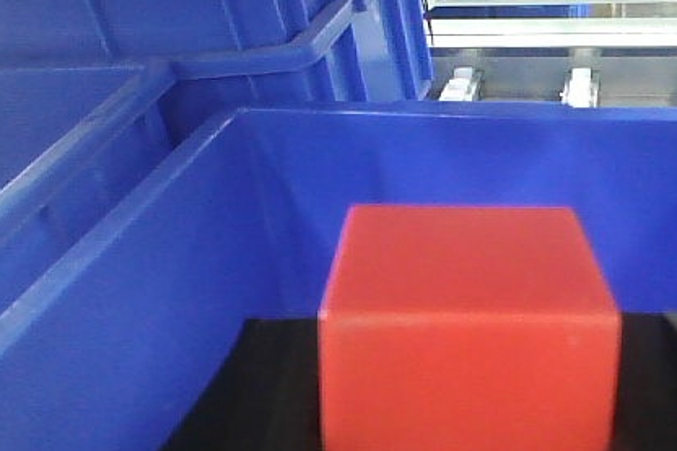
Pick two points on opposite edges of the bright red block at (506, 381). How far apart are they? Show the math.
True span ≈ 3.6 cm
Edges: (321, 381), (615, 381)
Span in pixels = 615 - 321 = 294 px
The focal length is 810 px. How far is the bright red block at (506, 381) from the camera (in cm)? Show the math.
Distance from the camera = focal length × true span / span in pixels = 810 × 3.6 / 294 = 9.9 cm
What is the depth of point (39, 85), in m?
0.552
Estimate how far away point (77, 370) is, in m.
0.380
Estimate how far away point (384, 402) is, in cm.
9.7
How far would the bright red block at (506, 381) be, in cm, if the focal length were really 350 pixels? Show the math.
Distance from the camera = focal length × true span / span in pixels = 350 × 3.6 / 294 = 4.3 cm
